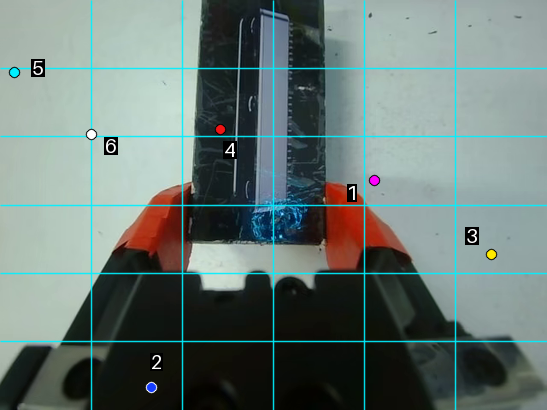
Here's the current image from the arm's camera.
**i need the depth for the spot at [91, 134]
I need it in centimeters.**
18.8

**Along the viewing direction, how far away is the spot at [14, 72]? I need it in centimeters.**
21.9

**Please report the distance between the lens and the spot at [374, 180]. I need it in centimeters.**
12.9

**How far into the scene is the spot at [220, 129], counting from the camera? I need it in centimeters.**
11.3

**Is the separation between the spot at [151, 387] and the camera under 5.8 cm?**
yes

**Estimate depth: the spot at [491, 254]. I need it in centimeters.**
11.2

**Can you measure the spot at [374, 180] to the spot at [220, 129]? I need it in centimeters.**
7.9

